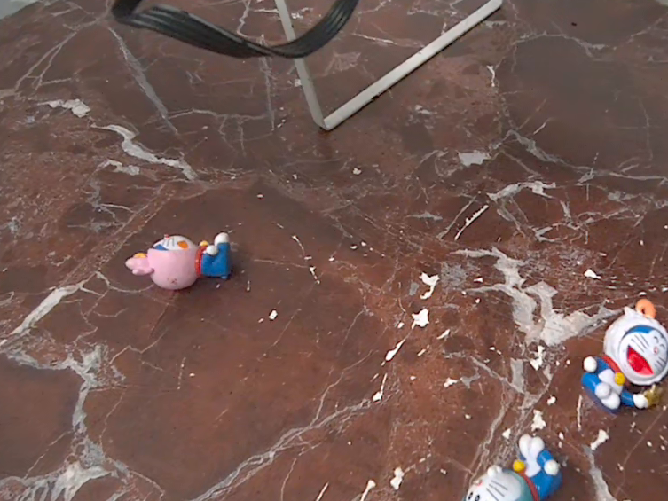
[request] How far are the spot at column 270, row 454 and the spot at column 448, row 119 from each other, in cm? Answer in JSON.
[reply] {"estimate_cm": 24.4}
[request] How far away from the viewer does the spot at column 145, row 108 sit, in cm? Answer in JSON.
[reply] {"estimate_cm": 52.3}
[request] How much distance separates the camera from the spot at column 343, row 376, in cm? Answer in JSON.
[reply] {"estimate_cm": 30.8}
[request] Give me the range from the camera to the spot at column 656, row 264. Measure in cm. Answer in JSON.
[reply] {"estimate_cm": 29.6}
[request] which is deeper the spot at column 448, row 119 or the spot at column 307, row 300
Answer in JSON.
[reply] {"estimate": "spot at column 448, row 119"}
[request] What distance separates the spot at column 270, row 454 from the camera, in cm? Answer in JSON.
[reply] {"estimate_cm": 29.3}
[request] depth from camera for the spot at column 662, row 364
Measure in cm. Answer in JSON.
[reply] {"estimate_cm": 24.0}
